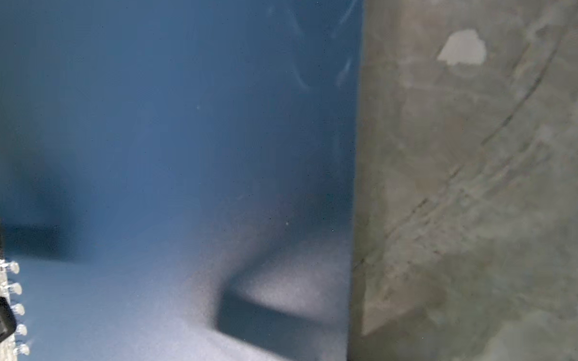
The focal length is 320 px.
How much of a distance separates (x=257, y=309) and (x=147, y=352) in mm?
56

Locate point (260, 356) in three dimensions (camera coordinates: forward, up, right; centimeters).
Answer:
(10.6, -5.5, -1.0)

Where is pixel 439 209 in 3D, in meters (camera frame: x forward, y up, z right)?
(0.087, -0.007, 0.036)

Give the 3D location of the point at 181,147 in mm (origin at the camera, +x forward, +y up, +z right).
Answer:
(99, 10, -34)

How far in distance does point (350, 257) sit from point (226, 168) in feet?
0.141

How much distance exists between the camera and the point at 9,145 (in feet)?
0.400

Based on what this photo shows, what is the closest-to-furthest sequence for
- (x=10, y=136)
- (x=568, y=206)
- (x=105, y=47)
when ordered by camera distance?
(x=568, y=206)
(x=105, y=47)
(x=10, y=136)

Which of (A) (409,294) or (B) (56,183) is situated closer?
(A) (409,294)

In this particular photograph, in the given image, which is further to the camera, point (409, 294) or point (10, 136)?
point (10, 136)

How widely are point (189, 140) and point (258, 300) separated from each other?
0.053m

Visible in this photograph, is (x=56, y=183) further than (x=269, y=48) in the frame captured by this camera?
Yes

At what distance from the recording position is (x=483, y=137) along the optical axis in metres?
0.083

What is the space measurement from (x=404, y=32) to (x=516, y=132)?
3.2 cm

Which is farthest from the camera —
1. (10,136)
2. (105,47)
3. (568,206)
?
(10,136)

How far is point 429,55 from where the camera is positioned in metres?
0.085

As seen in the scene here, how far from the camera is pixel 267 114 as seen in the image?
92 mm

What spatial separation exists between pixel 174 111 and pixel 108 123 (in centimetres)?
2.8

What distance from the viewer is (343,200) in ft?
0.302

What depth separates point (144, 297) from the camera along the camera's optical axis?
11.5 cm

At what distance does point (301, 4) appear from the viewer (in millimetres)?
86

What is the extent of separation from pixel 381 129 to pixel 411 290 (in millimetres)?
40

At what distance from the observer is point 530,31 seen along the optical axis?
0.259 ft

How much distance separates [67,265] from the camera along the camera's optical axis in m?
0.125
